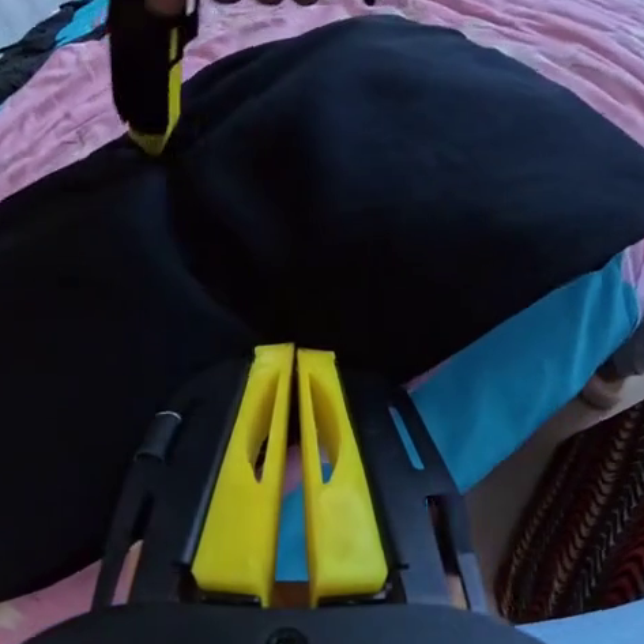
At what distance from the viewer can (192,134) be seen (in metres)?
0.22

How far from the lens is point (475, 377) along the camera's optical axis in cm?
20.7

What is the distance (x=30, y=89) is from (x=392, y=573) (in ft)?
2.84

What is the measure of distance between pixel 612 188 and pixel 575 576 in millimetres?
401

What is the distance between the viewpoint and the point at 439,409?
204 mm

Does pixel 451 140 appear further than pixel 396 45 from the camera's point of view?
No

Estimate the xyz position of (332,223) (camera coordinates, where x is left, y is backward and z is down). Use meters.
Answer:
(-0.005, -0.167, -0.043)

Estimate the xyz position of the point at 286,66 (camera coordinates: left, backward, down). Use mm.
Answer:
(22, -229, -175)

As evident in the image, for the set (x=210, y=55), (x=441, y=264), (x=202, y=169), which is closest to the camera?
(x=441, y=264)

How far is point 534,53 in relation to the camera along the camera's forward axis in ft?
0.84

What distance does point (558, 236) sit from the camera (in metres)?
0.15

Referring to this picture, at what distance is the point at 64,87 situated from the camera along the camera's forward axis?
1.320 feet

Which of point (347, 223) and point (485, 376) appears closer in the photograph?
point (347, 223)

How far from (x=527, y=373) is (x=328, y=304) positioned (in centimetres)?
13.6

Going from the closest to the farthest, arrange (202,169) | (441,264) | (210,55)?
(441,264) < (202,169) < (210,55)

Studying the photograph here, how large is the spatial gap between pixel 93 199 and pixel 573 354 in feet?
1.05

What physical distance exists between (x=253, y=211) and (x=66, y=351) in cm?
12.1

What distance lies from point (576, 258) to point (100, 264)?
0.764 feet

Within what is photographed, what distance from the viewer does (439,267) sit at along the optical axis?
153mm

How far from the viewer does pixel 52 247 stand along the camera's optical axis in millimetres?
193

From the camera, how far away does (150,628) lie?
0.04 meters

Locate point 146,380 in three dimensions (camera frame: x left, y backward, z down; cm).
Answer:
(8.1, -16.4, 2.6)
